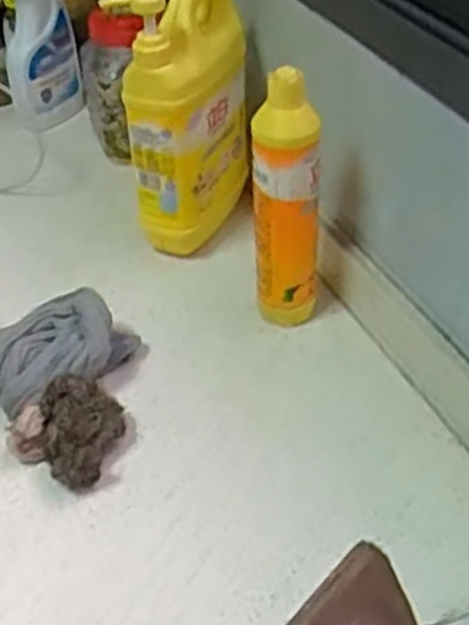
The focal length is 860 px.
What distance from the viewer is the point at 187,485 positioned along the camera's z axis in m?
0.66

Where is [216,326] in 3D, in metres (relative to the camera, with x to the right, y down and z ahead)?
(-0.017, 0.013, 0.798)

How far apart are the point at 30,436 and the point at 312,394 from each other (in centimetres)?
23.3

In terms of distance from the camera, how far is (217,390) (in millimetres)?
738

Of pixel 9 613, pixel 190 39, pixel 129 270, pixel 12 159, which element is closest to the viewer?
pixel 9 613

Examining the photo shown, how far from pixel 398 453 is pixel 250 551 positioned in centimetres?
14.4

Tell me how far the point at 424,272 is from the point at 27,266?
0.40 meters

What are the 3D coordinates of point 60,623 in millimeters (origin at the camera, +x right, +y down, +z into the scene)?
(-115, 206, 569)

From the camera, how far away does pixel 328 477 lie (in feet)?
2.16

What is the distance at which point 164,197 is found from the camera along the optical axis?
2.684 feet

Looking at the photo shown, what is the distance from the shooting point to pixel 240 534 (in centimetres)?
62.1

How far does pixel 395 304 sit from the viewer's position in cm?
74.8

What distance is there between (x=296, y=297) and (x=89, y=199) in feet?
1.01

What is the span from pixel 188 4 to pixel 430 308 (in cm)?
34.9

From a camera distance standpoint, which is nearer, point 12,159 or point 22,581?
point 22,581

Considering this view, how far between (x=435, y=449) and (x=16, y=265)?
44.9cm

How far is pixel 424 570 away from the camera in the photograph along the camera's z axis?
1.949 ft

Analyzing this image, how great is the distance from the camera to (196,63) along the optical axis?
757 mm

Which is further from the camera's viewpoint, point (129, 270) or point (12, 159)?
point (12, 159)

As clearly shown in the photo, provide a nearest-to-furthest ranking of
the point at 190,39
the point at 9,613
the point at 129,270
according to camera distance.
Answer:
1. the point at 9,613
2. the point at 190,39
3. the point at 129,270

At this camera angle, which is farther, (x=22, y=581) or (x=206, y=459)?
(x=206, y=459)

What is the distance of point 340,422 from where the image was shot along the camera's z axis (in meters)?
0.70

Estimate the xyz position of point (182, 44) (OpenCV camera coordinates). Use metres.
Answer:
(-0.046, -0.238, 0.764)
